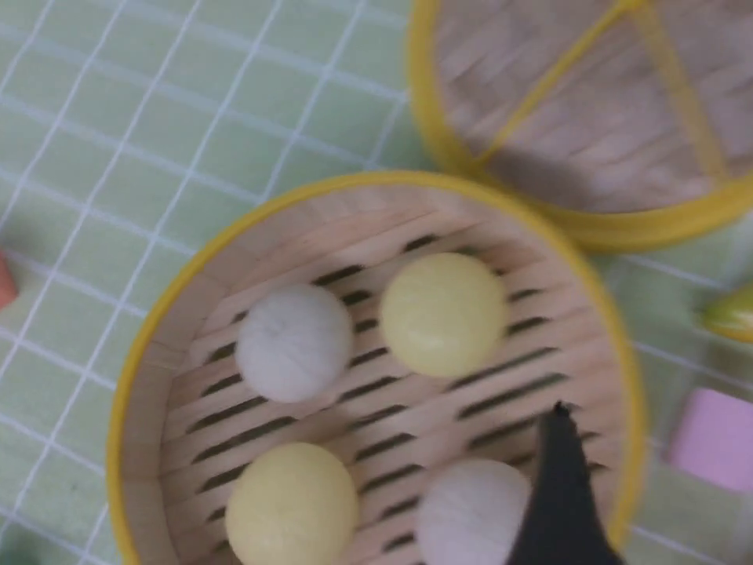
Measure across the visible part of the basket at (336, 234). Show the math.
True span ≈ 21.4 cm
Opposite edges: (124, 368), (634, 368)
Span in the image = 634 − 124 = 510 px
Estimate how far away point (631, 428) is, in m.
0.27
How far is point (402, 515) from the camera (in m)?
0.31
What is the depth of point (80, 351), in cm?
38.9
